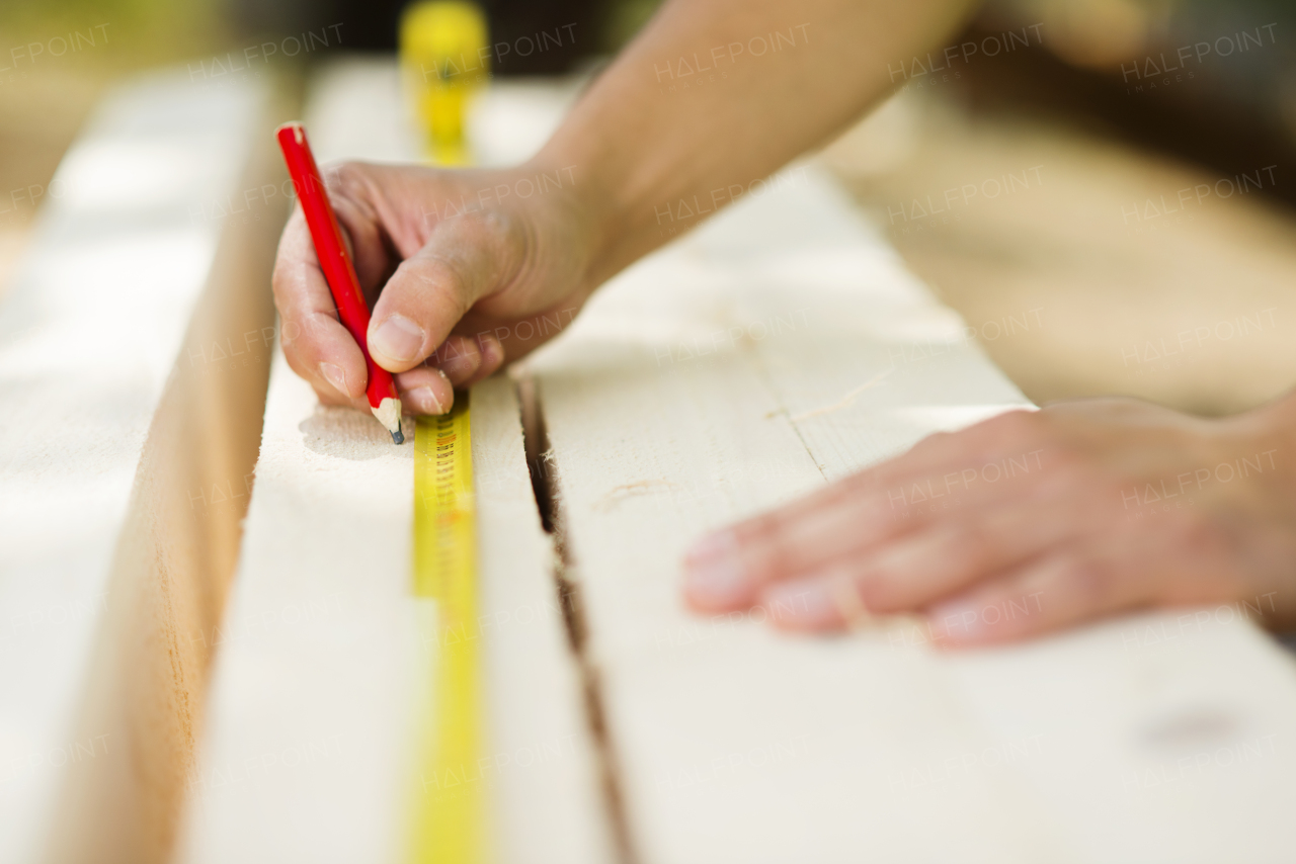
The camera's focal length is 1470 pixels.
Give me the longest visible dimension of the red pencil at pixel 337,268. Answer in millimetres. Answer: 100 mm.
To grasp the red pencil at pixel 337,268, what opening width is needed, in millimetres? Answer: 9 mm.
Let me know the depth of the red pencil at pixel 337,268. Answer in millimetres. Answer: 438 mm.
